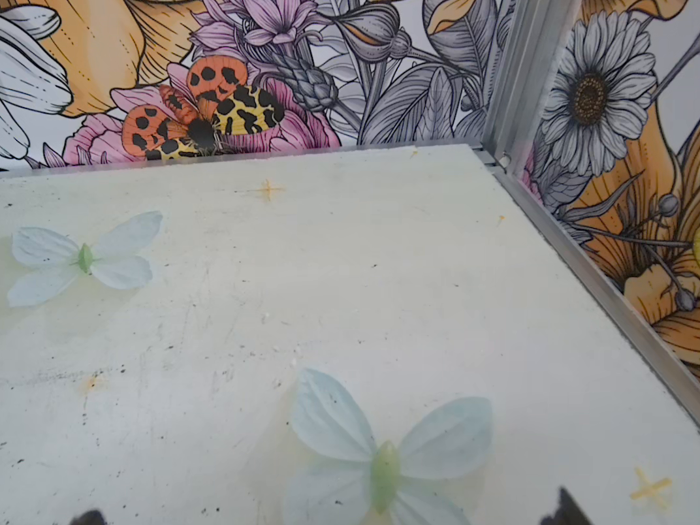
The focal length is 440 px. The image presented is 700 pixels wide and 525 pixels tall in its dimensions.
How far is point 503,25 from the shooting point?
426 mm

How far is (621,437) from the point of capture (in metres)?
0.23

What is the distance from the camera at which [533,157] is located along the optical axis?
467 millimetres

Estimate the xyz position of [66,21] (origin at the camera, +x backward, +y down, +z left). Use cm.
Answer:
(-34.0, -17.7, 22.4)

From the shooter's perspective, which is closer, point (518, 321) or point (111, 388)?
point (111, 388)

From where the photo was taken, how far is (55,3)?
33.2 centimetres

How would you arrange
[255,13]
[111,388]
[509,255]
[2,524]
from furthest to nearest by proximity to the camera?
[255,13]
[509,255]
[111,388]
[2,524]

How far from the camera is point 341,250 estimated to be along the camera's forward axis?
317mm

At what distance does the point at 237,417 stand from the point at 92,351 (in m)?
0.10

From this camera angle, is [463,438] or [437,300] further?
[437,300]

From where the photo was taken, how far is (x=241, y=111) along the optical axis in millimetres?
418

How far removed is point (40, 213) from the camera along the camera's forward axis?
0.33 metres

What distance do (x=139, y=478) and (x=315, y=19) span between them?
0.35 metres

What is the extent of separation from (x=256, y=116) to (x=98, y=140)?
0.488 feet

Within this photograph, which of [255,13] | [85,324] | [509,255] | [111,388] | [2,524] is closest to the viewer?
[2,524]

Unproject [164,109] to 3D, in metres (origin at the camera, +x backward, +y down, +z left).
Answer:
(-0.399, -0.131, 0.171)

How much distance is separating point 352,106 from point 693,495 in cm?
37.4

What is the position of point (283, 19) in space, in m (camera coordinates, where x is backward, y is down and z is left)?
(-0.378, -0.193, 0.058)

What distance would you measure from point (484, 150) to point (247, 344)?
346 millimetres

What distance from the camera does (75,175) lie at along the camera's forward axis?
36.7 centimetres

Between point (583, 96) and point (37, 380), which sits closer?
point (37, 380)

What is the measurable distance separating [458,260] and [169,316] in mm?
198

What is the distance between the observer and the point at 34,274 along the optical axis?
0.28m
